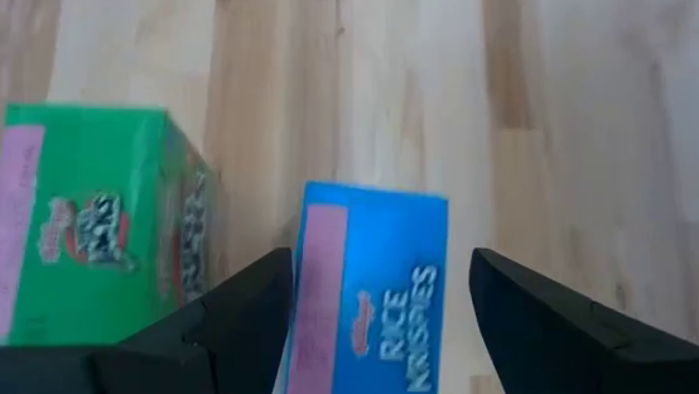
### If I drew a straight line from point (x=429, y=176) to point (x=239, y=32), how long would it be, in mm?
147 mm

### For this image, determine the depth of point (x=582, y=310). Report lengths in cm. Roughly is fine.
7 cm

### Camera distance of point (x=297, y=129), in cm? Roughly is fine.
24 cm

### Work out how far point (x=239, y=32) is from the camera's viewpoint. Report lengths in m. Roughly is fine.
0.25 m

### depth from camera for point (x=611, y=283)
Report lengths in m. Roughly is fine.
0.25 m

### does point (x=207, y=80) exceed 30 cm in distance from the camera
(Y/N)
N

